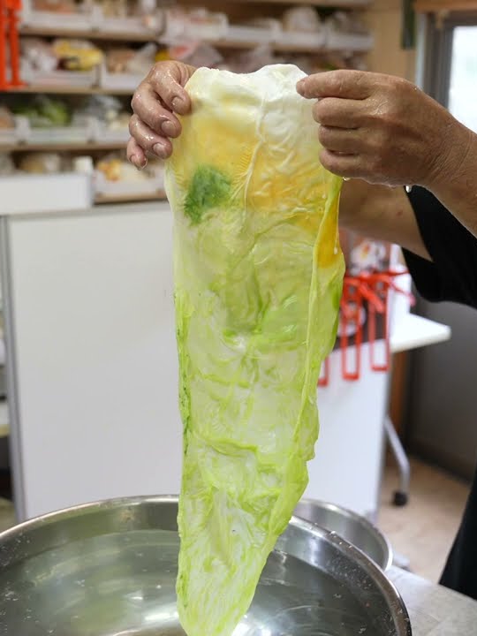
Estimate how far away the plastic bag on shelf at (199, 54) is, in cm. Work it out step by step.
Opposite edges: (168, 55), (220, 53)
Actual size ≈ 23.3 cm
Size in pixels = sqrt((220 - 168)^2 + (55 - 53)^2) = 52 px
Focal length ≈ 860 px
Depth = focal length * actual size / size in pixels = 860 * 23.3 / 52 = 385.3 cm
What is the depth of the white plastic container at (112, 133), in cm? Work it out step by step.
Opposite edges: (91, 134), (129, 134)
Actual size ≈ 16.5 cm
Size in pixels = 129 - 91 = 38 px
Depth = focal length * actual size / size in pixels = 860 * 16.5 / 38 = 373.4 cm
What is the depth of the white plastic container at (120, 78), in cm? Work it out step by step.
Opposite edges: (98, 73), (148, 72)
Actual size ≈ 21.1 cm
Size in pixels = sqrt((148 - 98)^2 + (73 - 72)^2) = 50 px
Depth = focal length * actual size / size in pixels = 860 * 21.1 / 50 = 362.9 cm
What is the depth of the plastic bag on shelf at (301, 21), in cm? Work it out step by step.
Opposite edges: (282, 19), (320, 19)
Actual size ≈ 18.1 cm
Size in pixels = 320 - 282 = 38 px
Depth = focal length * actual size / size in pixels = 860 * 18.1 / 38 = 409.6 cm
